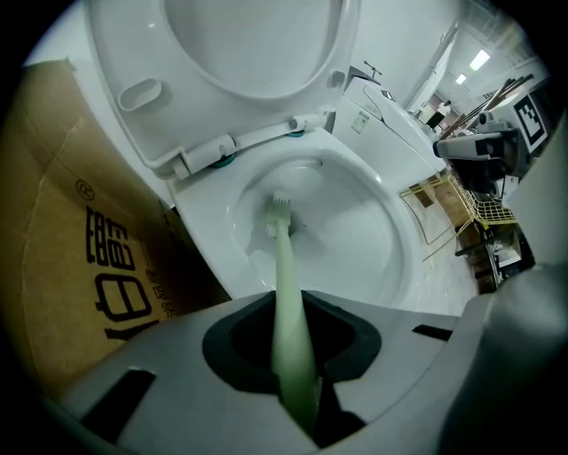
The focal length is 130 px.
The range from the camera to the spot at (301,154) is 10.1 in.
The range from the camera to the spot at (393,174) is 21.7 in.
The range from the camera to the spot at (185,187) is 6.5 in.
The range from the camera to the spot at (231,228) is 6.3 in.
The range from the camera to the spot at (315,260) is 13.1 in.
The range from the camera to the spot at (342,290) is 10.2 in.
